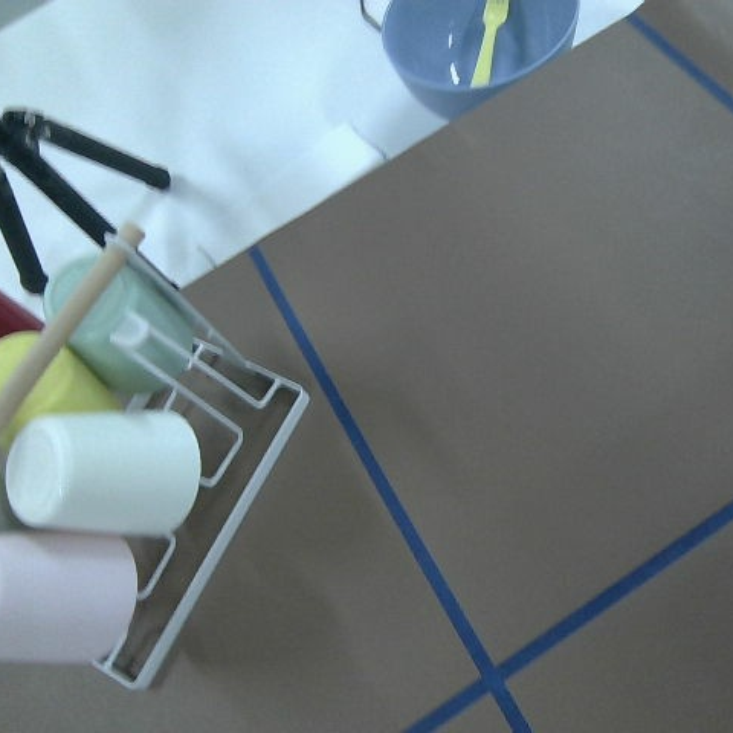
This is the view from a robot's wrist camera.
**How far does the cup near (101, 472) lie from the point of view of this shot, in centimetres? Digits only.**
38.4

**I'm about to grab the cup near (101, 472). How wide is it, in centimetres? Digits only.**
6.5

